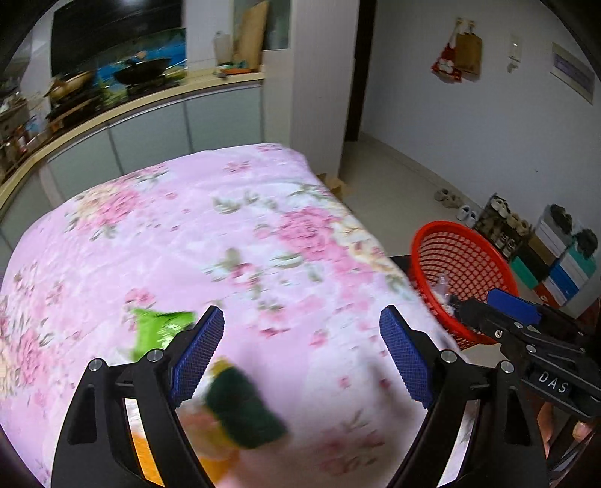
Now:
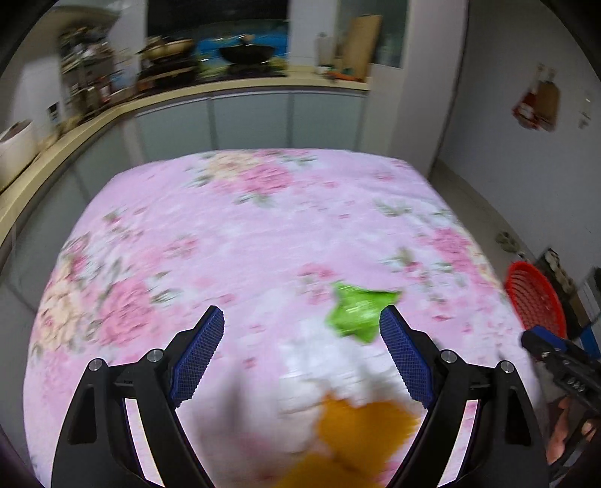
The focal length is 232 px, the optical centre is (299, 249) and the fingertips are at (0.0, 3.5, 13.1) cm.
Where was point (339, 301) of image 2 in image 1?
[141, 328]
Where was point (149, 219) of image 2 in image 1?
[38, 273]
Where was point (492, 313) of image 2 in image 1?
[368, 308]
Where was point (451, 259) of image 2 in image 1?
[300, 248]
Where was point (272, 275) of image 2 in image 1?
[105, 307]
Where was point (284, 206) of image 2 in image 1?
[125, 233]
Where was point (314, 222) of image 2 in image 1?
[145, 243]
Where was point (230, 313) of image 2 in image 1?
[77, 348]
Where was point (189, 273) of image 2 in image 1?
[58, 316]
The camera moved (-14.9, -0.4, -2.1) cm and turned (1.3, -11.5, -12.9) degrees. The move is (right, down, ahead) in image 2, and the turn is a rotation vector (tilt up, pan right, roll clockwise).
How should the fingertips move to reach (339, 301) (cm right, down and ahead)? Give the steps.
Same point in image 1: (141, 328)
Lens distortion: too large to triangulate
Estimated depth ≈ 19.4 cm
Right of the camera ≈ 3.4 cm
Down from the camera ≈ 4.5 cm
Offset = (right, down, depth) - fingertips = (3.4, 4.5, 19.4) - (0.0, 3.5, 13.1) = (3.4, 1.0, 6.3) cm
Between the fingers? no
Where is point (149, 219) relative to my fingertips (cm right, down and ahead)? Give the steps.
Same point in image 1: (38, 273)
Lens distortion: too large to triangulate
Estimated depth ≈ 27.1 cm
Right of the camera ≈ -20.8 cm
Down from the camera ≈ -4.1 cm
Offset = (right, down, depth) - fingertips = (-20.8, -4.1, 27.1) - (0.0, 3.5, 13.1) = (-20.8, -7.6, 14.0) cm
Between the fingers? no
